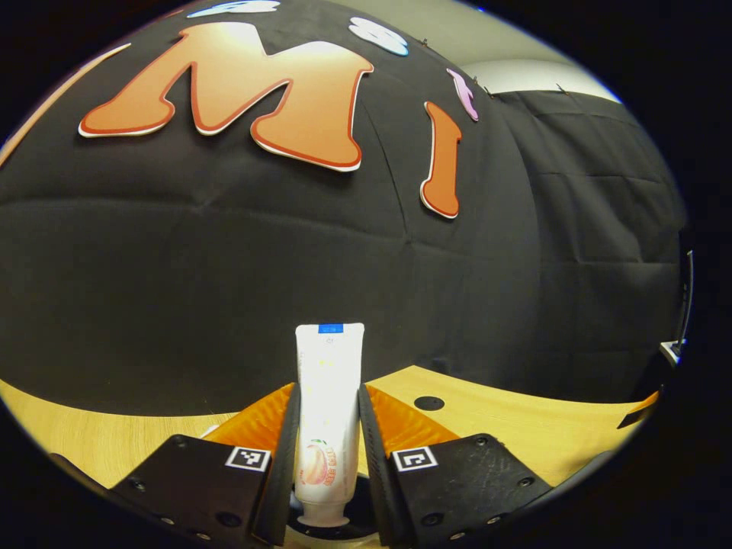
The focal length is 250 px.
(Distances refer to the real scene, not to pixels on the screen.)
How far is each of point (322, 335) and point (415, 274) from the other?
13.53 inches

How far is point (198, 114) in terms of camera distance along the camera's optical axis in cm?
15.9

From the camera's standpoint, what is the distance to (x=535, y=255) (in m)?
0.744

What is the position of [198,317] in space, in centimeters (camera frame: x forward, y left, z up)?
(21.3, 17.7, -5.2)

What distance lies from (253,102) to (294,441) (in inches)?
13.54

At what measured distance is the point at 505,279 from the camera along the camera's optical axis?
701 mm

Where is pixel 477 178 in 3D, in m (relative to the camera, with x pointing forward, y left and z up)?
(0.612, -0.337, 0.316)

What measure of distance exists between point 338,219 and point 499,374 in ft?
2.680

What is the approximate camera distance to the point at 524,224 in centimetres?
73.5

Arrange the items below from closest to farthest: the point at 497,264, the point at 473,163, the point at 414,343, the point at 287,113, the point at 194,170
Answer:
1. the point at 194,170
2. the point at 287,113
3. the point at 414,343
4. the point at 473,163
5. the point at 497,264

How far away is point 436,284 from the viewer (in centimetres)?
50.4

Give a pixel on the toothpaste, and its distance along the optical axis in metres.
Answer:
(329,416), 0.104 metres

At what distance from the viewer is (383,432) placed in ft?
0.259

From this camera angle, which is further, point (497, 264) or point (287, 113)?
point (497, 264)

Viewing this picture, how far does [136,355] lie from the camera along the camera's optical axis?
0.533 feet

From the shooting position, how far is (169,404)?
0.620 ft

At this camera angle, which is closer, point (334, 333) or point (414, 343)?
point (334, 333)

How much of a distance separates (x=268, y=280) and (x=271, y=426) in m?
0.211
